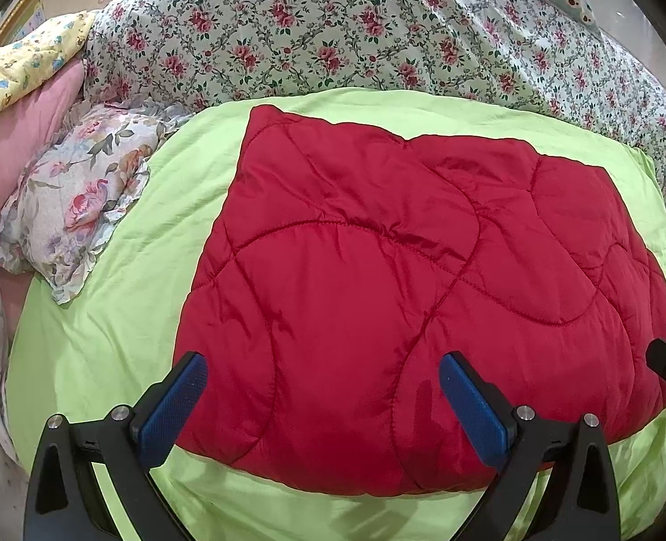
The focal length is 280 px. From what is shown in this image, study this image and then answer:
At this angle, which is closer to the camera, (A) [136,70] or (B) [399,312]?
(B) [399,312]

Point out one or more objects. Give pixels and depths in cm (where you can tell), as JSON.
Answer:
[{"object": "red quilted padded garment", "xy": [404, 302], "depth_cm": 14.7}, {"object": "floral pillow", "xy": [75, 205]}, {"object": "yellow cloth", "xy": [23, 70]}, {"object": "pink pillow", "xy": [16, 137]}, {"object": "lime green sheet", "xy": [112, 321], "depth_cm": 24.8}]

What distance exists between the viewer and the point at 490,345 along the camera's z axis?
0.421 ft

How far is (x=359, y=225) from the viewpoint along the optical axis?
180 mm

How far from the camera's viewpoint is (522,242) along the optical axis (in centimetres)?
16.1

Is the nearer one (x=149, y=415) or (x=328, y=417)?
(x=149, y=415)

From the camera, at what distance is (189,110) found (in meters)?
0.444

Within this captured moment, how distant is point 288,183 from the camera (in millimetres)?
185

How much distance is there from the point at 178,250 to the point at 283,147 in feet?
0.636

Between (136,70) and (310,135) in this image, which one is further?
(136,70)

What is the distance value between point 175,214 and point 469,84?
565 millimetres

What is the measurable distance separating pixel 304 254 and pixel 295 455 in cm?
11.2

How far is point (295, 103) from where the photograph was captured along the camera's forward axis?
39.6 cm

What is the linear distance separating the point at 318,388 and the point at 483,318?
97mm

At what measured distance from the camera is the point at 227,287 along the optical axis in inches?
6.15

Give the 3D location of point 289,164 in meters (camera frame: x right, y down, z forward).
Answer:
(-0.032, -0.078, 0.192)

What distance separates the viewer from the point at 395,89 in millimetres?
429

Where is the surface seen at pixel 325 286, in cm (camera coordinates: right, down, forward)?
(-0.4, 0.8, 14.9)
